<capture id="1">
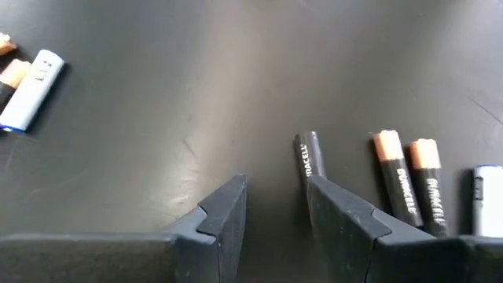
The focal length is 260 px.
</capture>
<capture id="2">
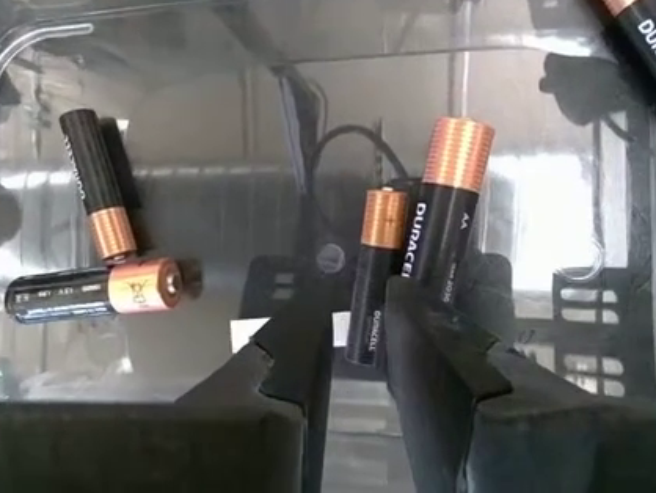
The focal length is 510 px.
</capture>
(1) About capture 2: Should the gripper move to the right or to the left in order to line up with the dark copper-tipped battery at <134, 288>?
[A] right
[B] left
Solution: B
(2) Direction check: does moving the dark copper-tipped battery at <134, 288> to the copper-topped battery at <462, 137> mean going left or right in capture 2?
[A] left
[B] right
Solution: B
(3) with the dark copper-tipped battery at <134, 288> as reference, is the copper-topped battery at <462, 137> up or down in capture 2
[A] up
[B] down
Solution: A
